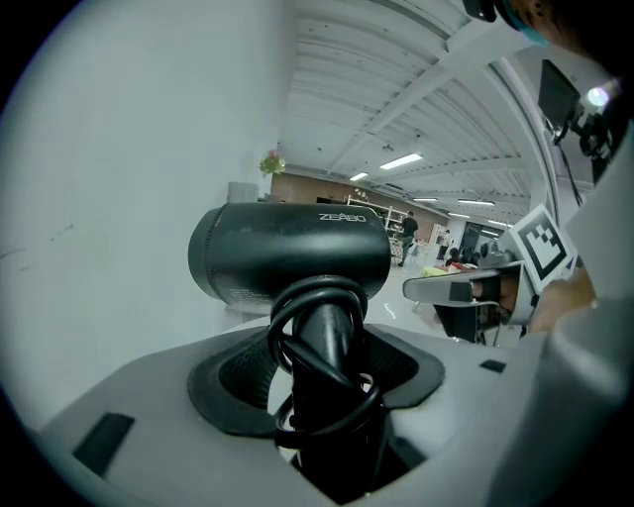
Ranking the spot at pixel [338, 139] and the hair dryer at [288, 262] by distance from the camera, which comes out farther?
the spot at pixel [338, 139]

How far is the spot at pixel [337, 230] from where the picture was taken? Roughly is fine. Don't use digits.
four inches

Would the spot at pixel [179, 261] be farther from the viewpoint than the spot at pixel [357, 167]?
no

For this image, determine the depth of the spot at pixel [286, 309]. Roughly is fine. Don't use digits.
four inches

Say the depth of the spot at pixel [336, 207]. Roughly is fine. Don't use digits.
four inches

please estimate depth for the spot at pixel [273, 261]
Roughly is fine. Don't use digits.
four inches

